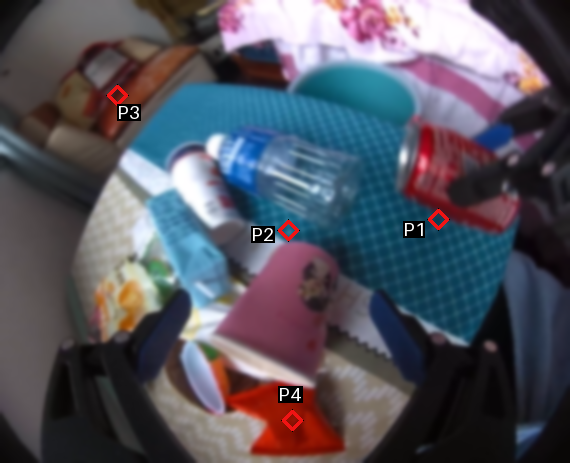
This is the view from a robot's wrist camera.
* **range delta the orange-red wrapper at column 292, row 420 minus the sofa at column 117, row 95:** -26.3 in.
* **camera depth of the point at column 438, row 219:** 6.5 in.
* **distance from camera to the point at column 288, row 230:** 8.2 in.
